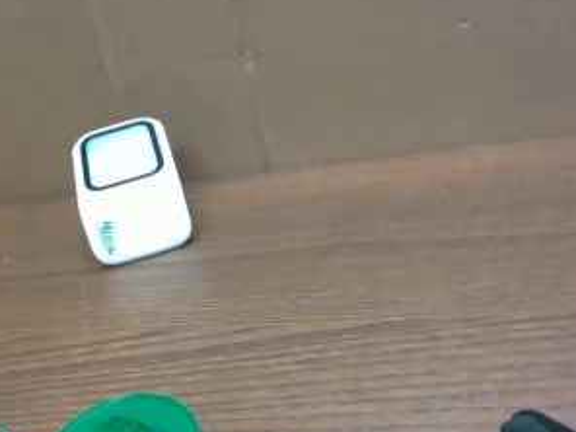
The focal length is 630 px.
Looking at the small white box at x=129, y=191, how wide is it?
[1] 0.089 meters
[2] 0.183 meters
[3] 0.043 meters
1
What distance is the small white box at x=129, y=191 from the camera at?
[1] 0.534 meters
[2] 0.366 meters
1
